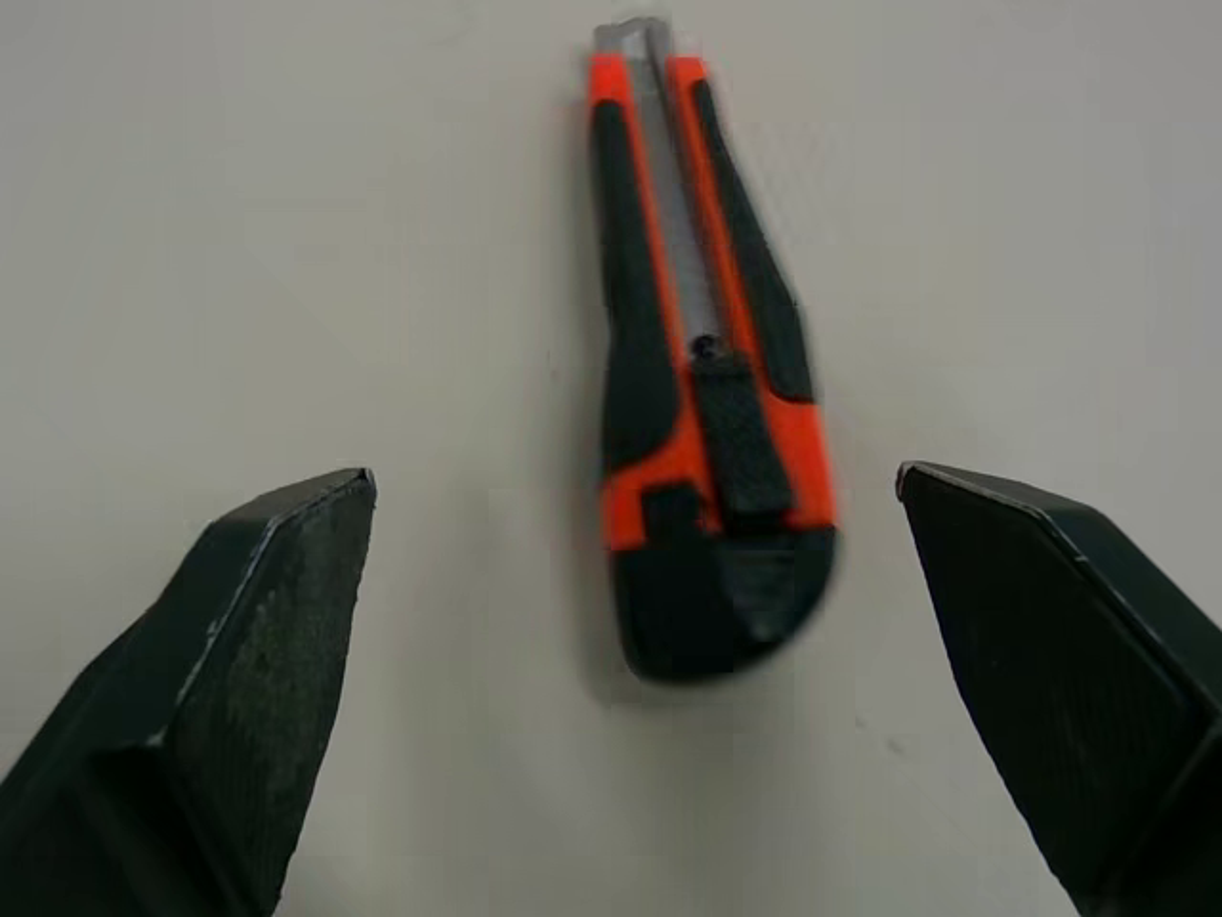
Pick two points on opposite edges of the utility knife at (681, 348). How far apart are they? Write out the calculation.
Physical size ≈ 3.7 cm
Edges: (607, 353), (805, 342)
Apparent size = √((805 − 607)² + (353 − 342)²) = 198 px
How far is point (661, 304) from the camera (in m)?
0.141
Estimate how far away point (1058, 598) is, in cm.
6.7
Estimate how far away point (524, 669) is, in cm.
12.6
